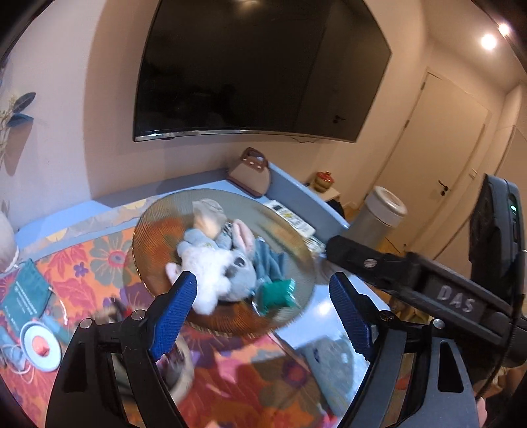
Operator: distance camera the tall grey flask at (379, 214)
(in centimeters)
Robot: 27.5 centimeters
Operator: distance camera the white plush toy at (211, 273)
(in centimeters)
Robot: 23.0 centimeters
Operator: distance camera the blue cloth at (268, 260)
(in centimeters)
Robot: 32.0 centimeters
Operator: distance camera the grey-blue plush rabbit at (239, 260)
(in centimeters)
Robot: 28.1 centimeters
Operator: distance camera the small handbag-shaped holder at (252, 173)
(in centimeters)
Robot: 50.4 centimeters
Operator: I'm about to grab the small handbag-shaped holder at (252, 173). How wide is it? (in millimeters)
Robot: 107 millimeters
